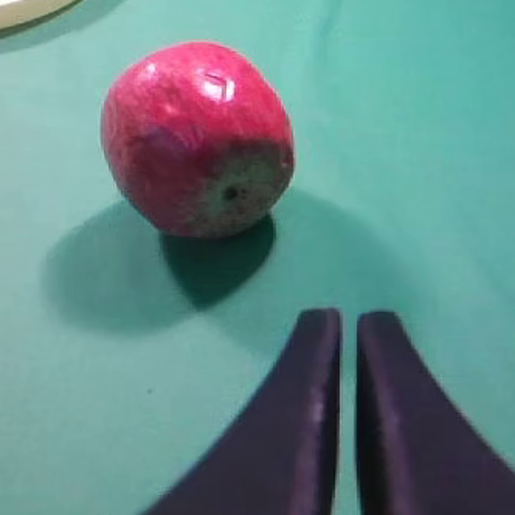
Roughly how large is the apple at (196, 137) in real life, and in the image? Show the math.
Physical size: about 8.0 cm
Edges: (154, 52), (242, 230)
Size in the image = sqrt((242 - 154)^2 + (230 - 52)^2) = 199 px
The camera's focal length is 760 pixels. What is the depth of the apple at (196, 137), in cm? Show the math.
Depth = focal length * physical size / size in the image = 760 * 8.0 / 199 = 30.6 cm
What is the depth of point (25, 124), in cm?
40.5
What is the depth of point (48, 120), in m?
0.41
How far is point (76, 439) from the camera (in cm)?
26.0
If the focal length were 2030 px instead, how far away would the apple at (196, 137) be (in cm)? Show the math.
Depth = focal length * physical size / size in the image = 2030 * 8.0 / 199 = 81.6 cm
